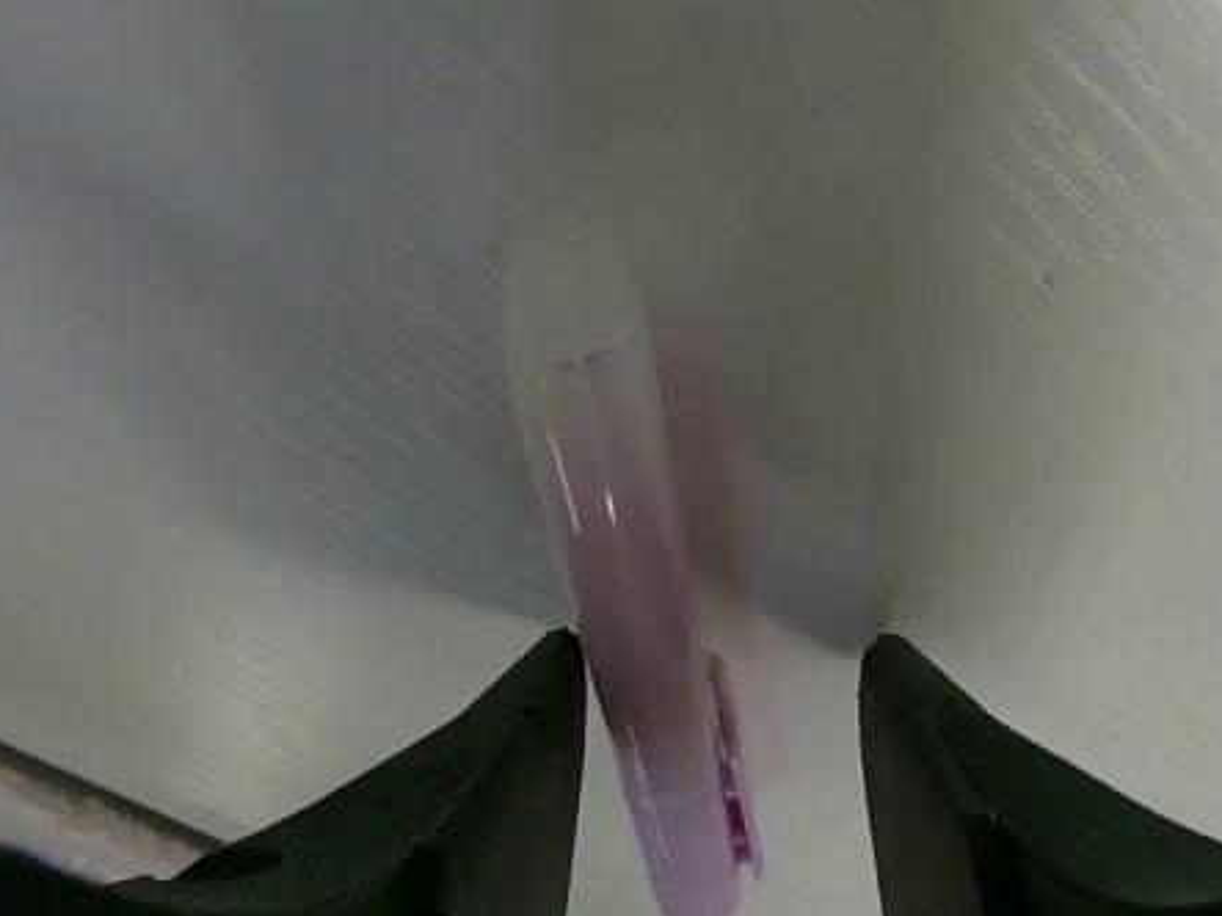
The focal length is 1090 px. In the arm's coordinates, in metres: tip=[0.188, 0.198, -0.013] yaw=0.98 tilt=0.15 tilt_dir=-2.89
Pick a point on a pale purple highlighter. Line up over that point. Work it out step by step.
Pale purple highlighter: at (577, 343)
Spot straight below the gripper: (722, 654)
Gap right in the image ≈ -0.014 m
Gap up in the image ≈ 0.052 m
Image right, in the arm's axes = (cos(yaw), sin(yaw)) = (cos(0.98), sin(0.98)) = (0.557, 0.830)
Image up, in the arm's axes = (-sin(yaw), cos(yaw)) = (-0.830, 0.557)
Move = gap right · image right + gap up · image up = -0.014 · (0.557, 0.830) + 0.052 · (-0.830, 0.557) = (-0.051, 0.017) m
Goal = tip + move = (0.188, 0.198) + (-0.051, 0.017) = (0.137, 0.215) m
Length of the move = √((-0.051)² + 0.017²) = 0.054 m
Lined up to begin with (within 0.02 m)? 0.054 ≥ 0.02, so no
